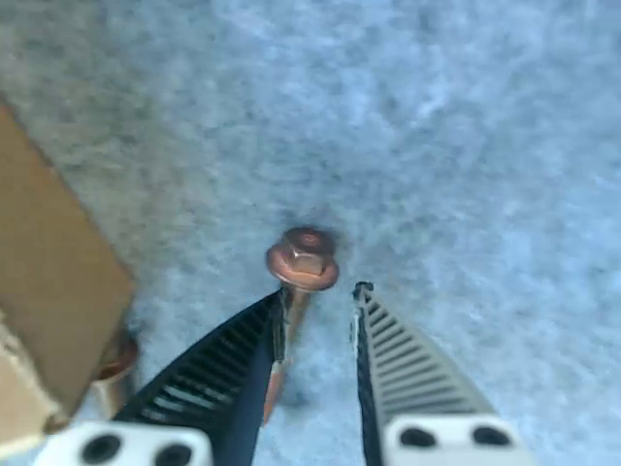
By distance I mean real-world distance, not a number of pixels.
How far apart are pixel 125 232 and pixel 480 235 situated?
102 millimetres

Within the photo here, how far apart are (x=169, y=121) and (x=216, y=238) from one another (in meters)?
0.034

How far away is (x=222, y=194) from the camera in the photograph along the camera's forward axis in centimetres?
12.0

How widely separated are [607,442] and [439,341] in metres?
0.091

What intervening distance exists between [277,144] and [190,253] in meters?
0.042

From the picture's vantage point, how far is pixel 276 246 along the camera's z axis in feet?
0.392

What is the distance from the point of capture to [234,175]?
117 millimetres

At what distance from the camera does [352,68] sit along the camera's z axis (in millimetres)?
106

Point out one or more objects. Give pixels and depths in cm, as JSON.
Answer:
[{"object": "carpet", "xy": [467, 146], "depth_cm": 11.6}, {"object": "copper bolt", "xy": [303, 260], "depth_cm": 11.3}]

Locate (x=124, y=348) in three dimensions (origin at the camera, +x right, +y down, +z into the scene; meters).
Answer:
(-0.058, 0.036, 0.137)

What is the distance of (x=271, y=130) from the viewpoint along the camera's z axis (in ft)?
0.368

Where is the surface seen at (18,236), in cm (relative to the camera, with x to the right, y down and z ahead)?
(-6.5, 0.1, 9.7)

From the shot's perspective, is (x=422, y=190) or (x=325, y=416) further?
(x=325, y=416)

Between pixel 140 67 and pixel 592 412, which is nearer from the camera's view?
pixel 140 67

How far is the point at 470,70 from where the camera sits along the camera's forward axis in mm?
107

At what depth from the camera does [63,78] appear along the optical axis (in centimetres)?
10.5

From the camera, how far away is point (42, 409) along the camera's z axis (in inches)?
3.42

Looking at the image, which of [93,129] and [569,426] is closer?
[93,129]
